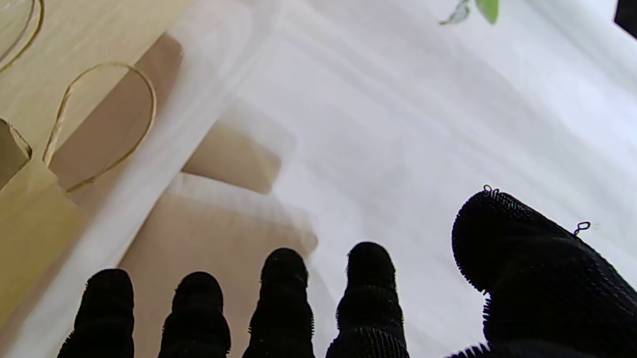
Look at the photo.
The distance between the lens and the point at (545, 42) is 93 centimeters.
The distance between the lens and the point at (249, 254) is 56 centimeters.
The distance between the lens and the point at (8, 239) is 18 centimeters.
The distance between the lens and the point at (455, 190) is 73 centimeters.
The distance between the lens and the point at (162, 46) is 58 centimeters.
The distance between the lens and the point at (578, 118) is 90 centimeters.
